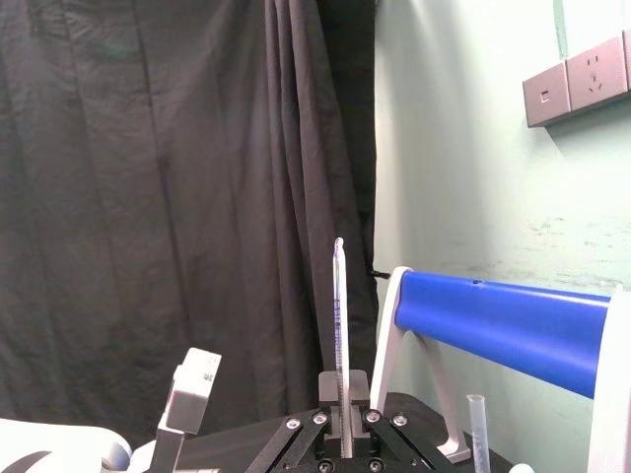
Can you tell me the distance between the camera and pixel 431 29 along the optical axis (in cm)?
98.6

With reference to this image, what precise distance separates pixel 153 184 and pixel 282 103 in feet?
1.454

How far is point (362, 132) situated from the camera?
1158 mm

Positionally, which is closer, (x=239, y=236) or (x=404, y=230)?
(x=239, y=236)

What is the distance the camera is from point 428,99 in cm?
103.0

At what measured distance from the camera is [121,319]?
1.100 metres

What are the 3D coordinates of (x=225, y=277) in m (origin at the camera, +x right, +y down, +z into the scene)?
(-0.274, 0.101, 1.131)

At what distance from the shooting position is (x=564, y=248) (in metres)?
0.704

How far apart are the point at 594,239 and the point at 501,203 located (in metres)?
0.213

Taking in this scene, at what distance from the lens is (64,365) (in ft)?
3.558

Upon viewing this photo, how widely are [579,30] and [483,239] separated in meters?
0.437

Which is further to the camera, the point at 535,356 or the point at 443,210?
the point at 443,210

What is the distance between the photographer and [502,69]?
2.587ft

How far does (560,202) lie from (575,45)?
26.2 centimetres

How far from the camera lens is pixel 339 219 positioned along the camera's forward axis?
0.891 metres

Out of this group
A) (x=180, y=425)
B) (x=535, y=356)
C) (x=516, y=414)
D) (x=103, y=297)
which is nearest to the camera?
(x=180, y=425)

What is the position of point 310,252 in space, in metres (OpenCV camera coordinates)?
(-0.022, 0.024, 0.914)

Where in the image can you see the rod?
(337,315)
